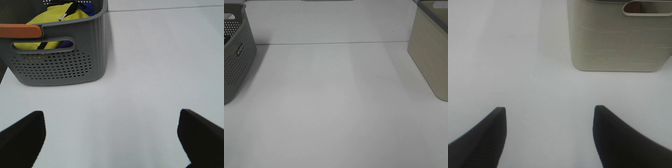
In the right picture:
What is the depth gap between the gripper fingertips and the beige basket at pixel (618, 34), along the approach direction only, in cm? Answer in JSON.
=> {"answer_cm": 25.1}
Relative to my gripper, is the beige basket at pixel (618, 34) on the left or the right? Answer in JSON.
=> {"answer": "right"}
